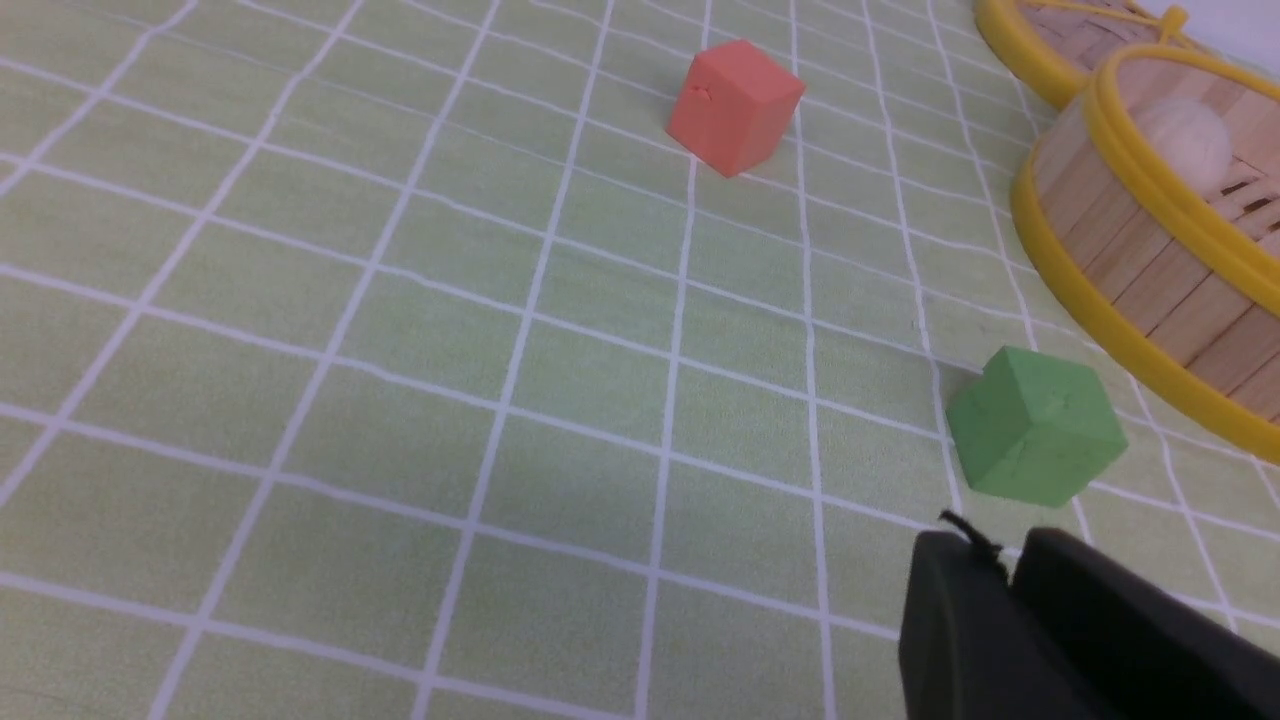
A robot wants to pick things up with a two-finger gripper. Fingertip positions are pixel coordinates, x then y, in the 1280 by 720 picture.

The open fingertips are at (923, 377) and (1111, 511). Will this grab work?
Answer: Yes

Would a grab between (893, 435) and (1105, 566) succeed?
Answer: No

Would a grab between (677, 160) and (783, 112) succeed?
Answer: Yes

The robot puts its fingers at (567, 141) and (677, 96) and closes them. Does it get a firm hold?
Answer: No

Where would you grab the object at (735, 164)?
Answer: [[675, 89], [778, 168]]

